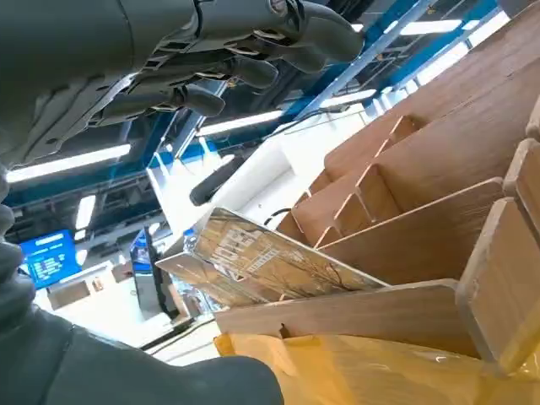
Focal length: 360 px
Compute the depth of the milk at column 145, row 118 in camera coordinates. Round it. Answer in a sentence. I can't spot any milk.
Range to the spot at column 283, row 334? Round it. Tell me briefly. 6 in from the camera.
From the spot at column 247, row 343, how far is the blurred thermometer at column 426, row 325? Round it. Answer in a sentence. I can't tell, because I don't see any blurred thermometer.
